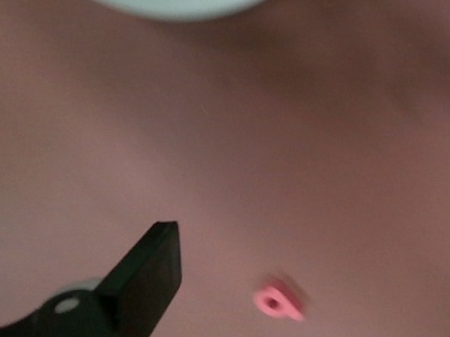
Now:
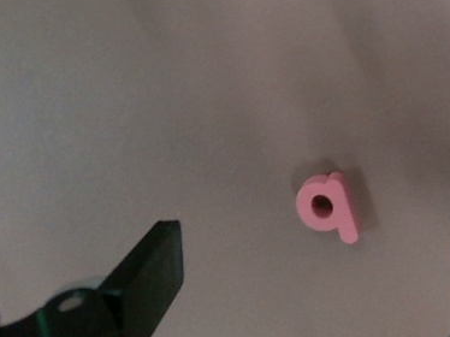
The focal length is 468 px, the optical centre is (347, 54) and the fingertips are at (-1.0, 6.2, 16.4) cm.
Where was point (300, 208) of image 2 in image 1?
[257, 303]
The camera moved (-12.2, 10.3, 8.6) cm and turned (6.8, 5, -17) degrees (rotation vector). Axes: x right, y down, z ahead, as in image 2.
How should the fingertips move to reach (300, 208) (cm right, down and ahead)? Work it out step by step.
In image 1: (257, 303)
Lens distortion: small
With the camera's turn undone = (257, 303) rotated by (-6.8, -5, 17) degrees = (121, 339)
Parallax in x = 121 - 300 = -179 px
Pixels from centre = 121 - 347 = -226 px
Depth = (focal length * move right - pixels from centre * move ahead) / parallax = (468 * (-12.2) - (-226) * 8.6) / (-179) = (-5709.6 - (-1943.6)) / (-179) = -3766 / (-179) = 21.0 cm
Right of the camera = (x - centre x) * depth / focal length = (300 - 347) * 21.0 / 468 = -2.1 cm
Down from the camera = (y - centre y) * depth / focal length = (208 - 54) * 21.0 / 468 = 6.9 cm
Offset = (right, down, depth) - fingertips = (-2.1, 6.9, 21.0) - (-1.0, 6.2, 16.4) = (-1.1, 0.7, 4.6) cm
If I closed now, would that point be between the fingertips? no
